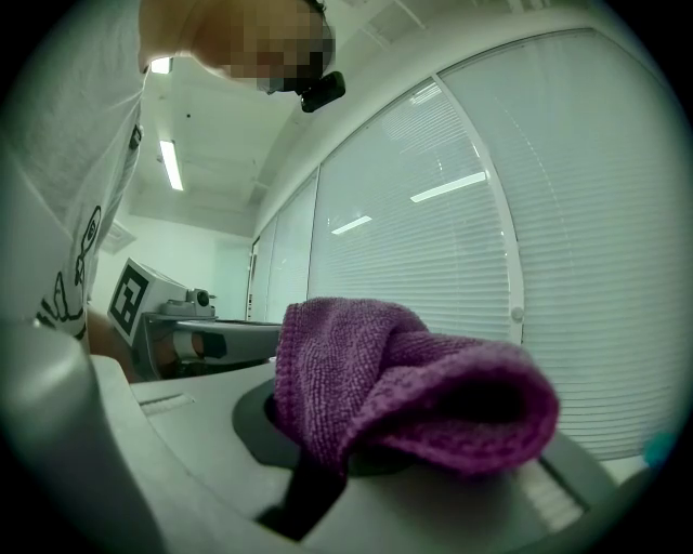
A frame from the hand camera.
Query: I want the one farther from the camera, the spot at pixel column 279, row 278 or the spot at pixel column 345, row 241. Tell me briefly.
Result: That would be the spot at pixel column 279, row 278.
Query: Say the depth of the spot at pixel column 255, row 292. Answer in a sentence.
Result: The camera is 2.72 m from the spot at pixel column 255, row 292.
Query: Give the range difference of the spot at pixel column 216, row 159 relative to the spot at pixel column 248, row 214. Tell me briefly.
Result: Looks like -1.55 m.
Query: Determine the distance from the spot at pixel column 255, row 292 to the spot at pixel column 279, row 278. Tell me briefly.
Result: Best guess: 1.40 m.
